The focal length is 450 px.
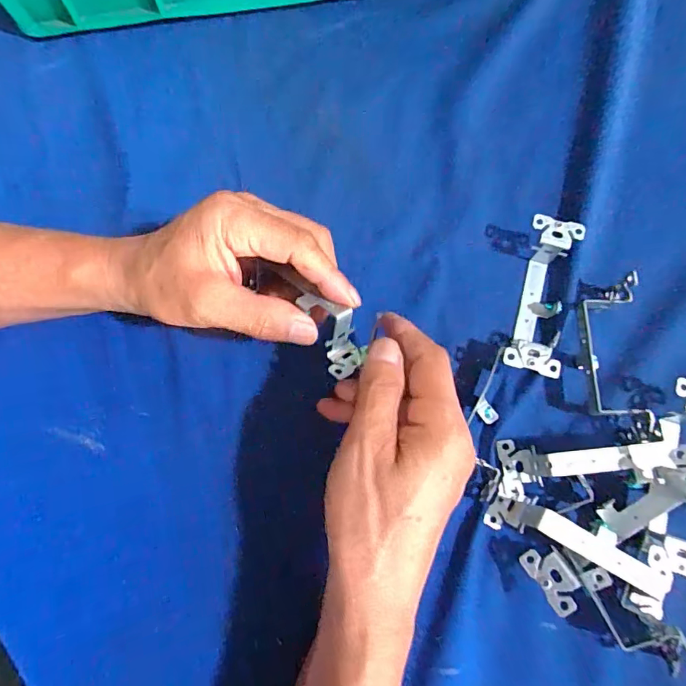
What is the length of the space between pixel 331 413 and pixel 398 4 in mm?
352

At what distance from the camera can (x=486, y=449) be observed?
281mm

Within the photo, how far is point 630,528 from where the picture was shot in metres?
0.254

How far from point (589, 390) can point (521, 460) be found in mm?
65

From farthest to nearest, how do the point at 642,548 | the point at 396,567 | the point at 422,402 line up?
1. the point at 642,548
2. the point at 422,402
3. the point at 396,567

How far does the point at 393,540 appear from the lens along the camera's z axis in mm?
199

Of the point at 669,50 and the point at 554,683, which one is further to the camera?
the point at 669,50

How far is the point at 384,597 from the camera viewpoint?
199 millimetres

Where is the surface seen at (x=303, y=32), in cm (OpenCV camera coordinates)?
(-3.3, -26.5, 38.9)

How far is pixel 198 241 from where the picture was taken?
0.233 m

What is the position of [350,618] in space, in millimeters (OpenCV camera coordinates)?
(3, 121, 199)

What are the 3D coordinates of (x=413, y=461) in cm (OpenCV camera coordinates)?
(3.2, 5.3, 20.4)

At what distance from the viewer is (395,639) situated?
202 mm

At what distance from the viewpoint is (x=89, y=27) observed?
36.9cm

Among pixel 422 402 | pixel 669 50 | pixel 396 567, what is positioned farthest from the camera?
pixel 669 50

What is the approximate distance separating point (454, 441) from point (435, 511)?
0.033 metres

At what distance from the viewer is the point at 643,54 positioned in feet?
1.190

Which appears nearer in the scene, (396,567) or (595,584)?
(396,567)

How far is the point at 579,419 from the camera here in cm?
28.8

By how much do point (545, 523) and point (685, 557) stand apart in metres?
0.073

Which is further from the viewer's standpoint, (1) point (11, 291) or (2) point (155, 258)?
(1) point (11, 291)

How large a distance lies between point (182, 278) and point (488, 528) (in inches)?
8.91

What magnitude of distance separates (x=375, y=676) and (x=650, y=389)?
0.236 m
